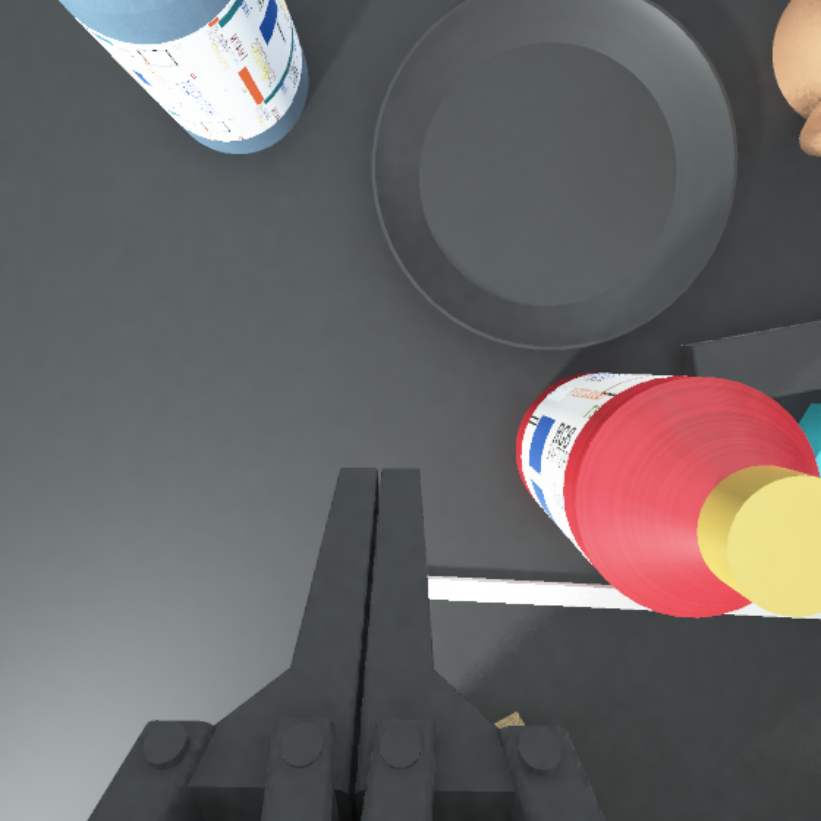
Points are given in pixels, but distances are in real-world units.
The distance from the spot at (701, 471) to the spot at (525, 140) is 0.173 m.
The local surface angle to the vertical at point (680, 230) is 59 degrees.
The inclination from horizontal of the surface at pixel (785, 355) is 0 degrees.
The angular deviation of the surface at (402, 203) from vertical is 58 degrees.
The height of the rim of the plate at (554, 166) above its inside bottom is 0.012 m.
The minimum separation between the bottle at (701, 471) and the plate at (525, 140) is 0.012 m.
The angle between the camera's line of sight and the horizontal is 86 degrees.
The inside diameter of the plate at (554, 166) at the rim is 0.148 m.
